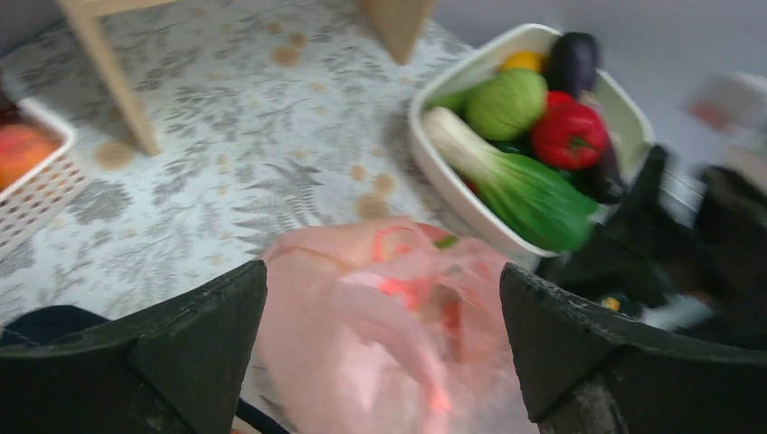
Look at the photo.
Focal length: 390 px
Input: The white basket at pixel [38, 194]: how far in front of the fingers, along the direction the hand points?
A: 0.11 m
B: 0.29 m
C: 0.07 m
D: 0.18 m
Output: D
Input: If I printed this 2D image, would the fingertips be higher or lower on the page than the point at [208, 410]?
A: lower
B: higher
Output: B
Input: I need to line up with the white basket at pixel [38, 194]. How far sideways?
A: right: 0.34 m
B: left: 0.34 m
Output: B
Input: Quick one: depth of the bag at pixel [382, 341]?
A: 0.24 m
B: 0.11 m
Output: A
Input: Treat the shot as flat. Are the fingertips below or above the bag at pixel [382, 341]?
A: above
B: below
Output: A
